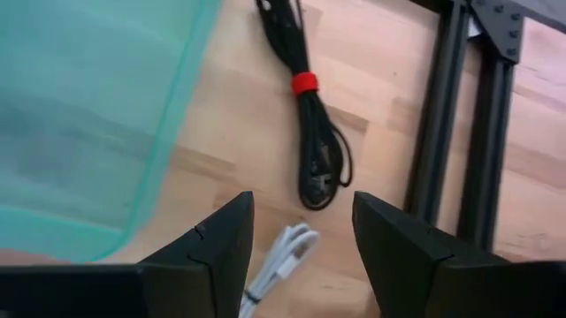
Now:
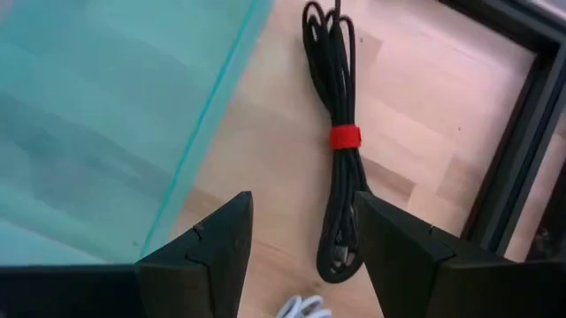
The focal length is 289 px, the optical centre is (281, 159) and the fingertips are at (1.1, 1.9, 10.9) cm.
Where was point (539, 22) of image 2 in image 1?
out of view
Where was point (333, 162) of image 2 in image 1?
[299, 108]
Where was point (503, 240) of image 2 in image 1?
[443, 159]
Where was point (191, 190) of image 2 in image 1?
[174, 148]
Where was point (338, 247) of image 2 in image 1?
[315, 178]
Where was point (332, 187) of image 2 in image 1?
[301, 127]
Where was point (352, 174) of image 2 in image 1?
[317, 115]
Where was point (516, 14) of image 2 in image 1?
out of view
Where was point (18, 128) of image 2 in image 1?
out of view
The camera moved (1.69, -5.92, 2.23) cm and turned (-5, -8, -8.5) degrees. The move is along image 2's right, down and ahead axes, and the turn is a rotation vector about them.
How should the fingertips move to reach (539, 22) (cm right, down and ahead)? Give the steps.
Same point in image 1: out of view, so can't triangulate
Depth: about 21.3 cm
Right of the camera: about 19.2 cm
Down from the camera: about -10.2 cm
From the fingertips = (right, down, depth) - fingertips = (19.2, -10.2, 21.3) - (1.1, 1.9, 10.9) = (18.1, -12.1, 10.4) cm
Between the fingers? no
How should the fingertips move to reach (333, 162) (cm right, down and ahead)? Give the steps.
Same point in image 1: (299, 108)
Lens distortion: small
Corrected for the turn = (299, 108) rotated by (5, 8, 8.5) degrees = (350, 87)
Parallax in y = 87 - 162 = -75 px
Pixels from centre = 87 - 159 = -72 px
Depth = (focal length * move down - pixels from centre * move ahead) / parallax = (289 * (-5.92) - (-72) * 2.23) / (-75) = (-1710.88 - (-160.56)) / (-75) = -1550.32 / (-75) = 20.7 cm
Right of the camera = (x - centre x) * depth / focal length = (333 - 281) * 20.7 / 289 = 3.7 cm
Down from the camera = (y - centre y) * depth / focal length = (162 - 159) * 20.7 / 289 = 0.2 cm
From the fingertips = (right, down, depth) - fingertips = (3.7, 0.2, 20.7) - (1.1, 1.9, 10.9) = (2.6, -1.7, 9.8) cm
Between the fingers? no
